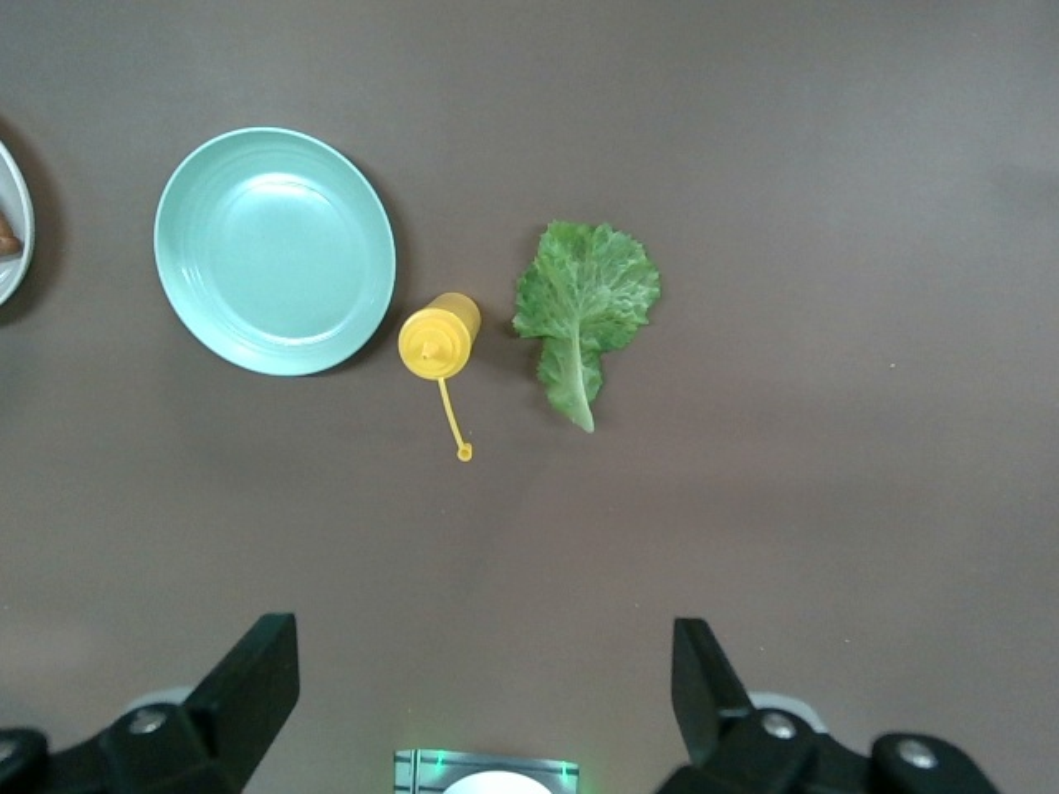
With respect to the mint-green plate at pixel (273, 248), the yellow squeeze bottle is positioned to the right in the frame.
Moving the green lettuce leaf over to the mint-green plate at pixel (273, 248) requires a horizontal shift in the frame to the left.
